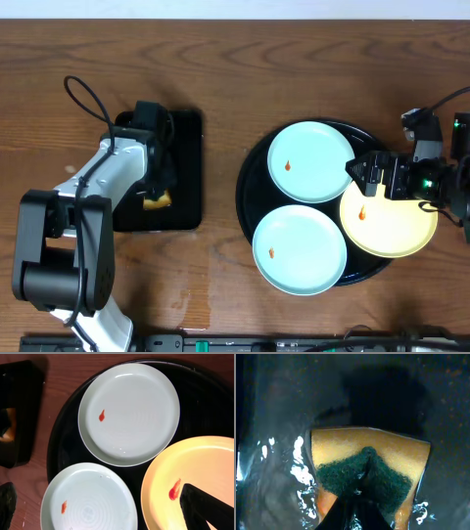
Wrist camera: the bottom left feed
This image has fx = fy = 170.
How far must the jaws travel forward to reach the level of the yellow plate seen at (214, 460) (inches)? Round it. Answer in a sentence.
Depth-wise, along the approach, the yellow plate seen at (214, 460) lies in front of the fingers by 5 inches.
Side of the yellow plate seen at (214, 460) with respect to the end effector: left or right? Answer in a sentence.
To bring the tool in line with the yellow plate seen at (214, 460), nudge it right.
